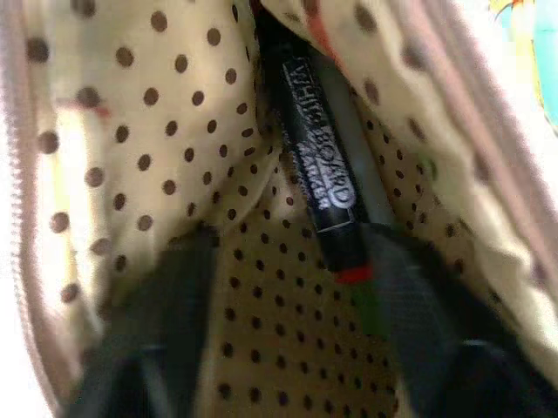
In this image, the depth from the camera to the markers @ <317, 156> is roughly 0.11 metres.
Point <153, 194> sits 0.08 metres from the camera.
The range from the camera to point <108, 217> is 0.07 metres.
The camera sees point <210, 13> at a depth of 0.08 metres.
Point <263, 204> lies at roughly 0.13 metres from the camera.
